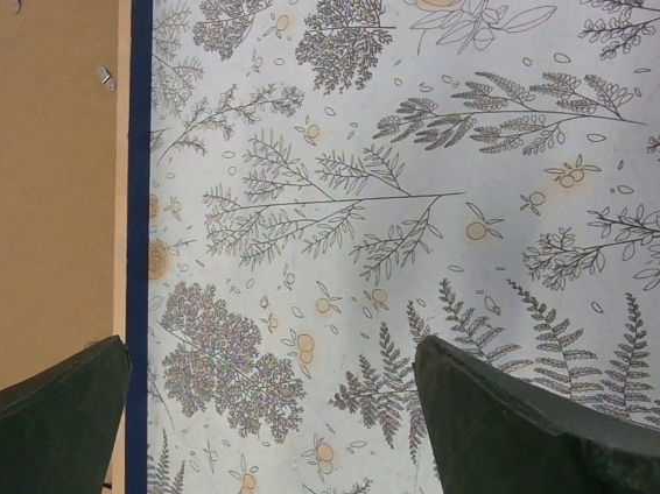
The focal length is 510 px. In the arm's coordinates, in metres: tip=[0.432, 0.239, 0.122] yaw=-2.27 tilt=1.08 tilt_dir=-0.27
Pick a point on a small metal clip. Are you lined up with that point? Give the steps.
Small metal clip: pixel (109, 82)
Spot straight below the gripper: (425, 332)
Offset right in the picture ≈ -0.226 m
Offset up in the picture ≈ 0.181 m
Picture right, in the arm's axes = (cos(yaw), sin(yaw)) = (cos(-2.27), sin(-2.27)) = (-0.644, -0.765)
Picture up, in the arm's axes = (-sin(yaw), cos(yaw)) = (0.765, -0.644)
Move = offset right × picture right + offset up × picture up = -0.226 × (-0.644, -0.765) + 0.181 × (0.765, -0.644) = (0.284, 0.056) m
Goal = tip + move = (0.432, 0.239) + (0.284, 0.056) = (0.716, 0.295) m
Length of the move = √(0.284² + 0.056²) = 0.289 m
Lined up (within 0.02 m)? 0.289 ≥ 0.02, so no
